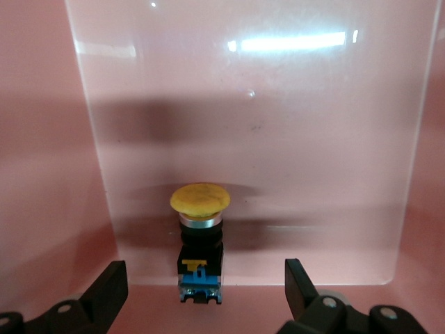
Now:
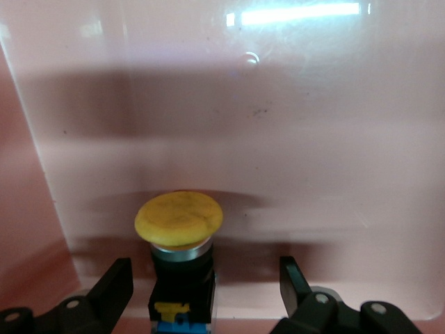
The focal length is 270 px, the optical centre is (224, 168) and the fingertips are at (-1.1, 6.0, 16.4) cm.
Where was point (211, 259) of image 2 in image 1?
[221, 231]
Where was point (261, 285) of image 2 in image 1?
[258, 256]
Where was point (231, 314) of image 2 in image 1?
[234, 282]
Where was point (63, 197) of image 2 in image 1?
[113, 188]
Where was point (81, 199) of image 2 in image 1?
[126, 189]
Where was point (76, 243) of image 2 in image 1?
[120, 222]
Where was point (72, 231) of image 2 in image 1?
[117, 214]
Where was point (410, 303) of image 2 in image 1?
[370, 271]
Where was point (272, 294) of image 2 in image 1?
[267, 264]
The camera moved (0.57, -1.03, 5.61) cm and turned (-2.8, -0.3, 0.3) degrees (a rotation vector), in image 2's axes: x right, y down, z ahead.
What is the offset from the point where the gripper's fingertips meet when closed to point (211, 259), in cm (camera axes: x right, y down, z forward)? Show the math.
Match in image 1: (221, 231)
Lens distortion: small
Without the rotation = (221, 231) rotated by (2.8, 0.3, -0.3) degrees = (223, 217)
Disparity in y = 217 - 259 = -42 px
Pixels from centre = 217 - 168 = 49 px
Depth = (focal length × move down - pixels from centre × move ahead) / disparity = (270 × (-1.03) - 49 × 5.61) / (-42) = (-278.1 - 274.89) / (-42) = -552.99 / (-42) = 13.2 cm
Right of the camera = (x - centre x) × depth / focal length = (211 - 224) × 13.2 / 270 = -0.6 cm
Down from the camera = (y - centre y) × depth / focal length = (259 - 168) × 13.2 / 270 = 4.4 cm
Offset = (right, down, depth) - fingertips = (-0.6, 4.4, 13.2) - (-1.1, 6.0, 16.4) = (0.5, -1.6, -3.2) cm
Between the fingers? no
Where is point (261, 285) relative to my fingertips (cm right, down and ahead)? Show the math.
Match in image 1: (258, 256)
Lens distortion: small
Without the rotation = (258, 256) rotated by (2.8, 0.3, -0.3) degrees = (259, 241)
Disparity in y = 241 - 285 = -44 px
Pixels from centre = 241 - 168 = 73 px
Depth = (focal length × move down - pixels from centre × move ahead) / disparity = (270 × (-1.03) - 73 × 5.61) / (-44) = (-278.1 - 409.53) / (-44) = -687.63 / (-44) = 15.6 cm
Right of the camera = (x - centre x) × depth / focal length = (261 - 224) × 15.6 / 270 = 2.1 cm
Down from the camera = (y - centre y) × depth / focal length = (285 - 168) × 15.6 / 270 = 6.8 cm
Offset = (right, down, depth) - fingertips = (2.1, 6.8, 15.6) - (-1.1, 6.0, 16.4) = (3.2, 0.8, -0.8) cm
Between the fingers? maybe
